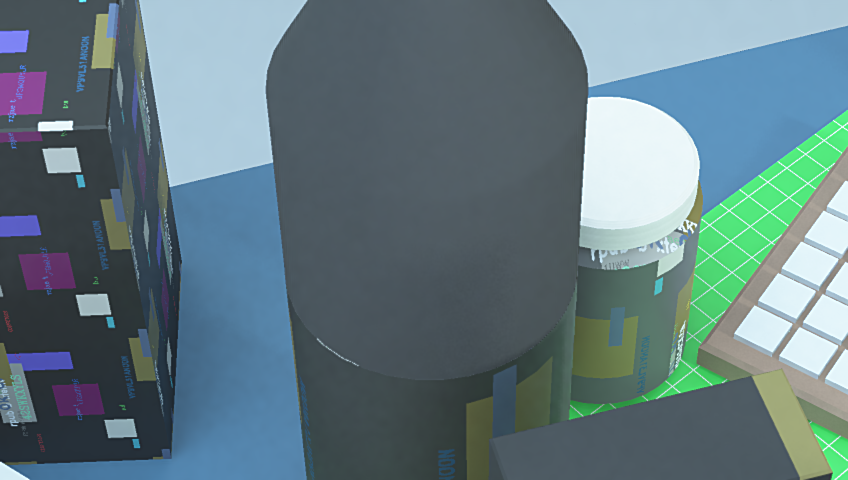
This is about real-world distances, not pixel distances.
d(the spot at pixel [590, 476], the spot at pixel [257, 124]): 140.1 centimeters
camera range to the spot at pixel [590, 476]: 56.3 centimeters
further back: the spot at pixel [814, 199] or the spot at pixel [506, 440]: The spot at pixel [814, 199]
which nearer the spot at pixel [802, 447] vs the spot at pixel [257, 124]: The spot at pixel [802, 447]
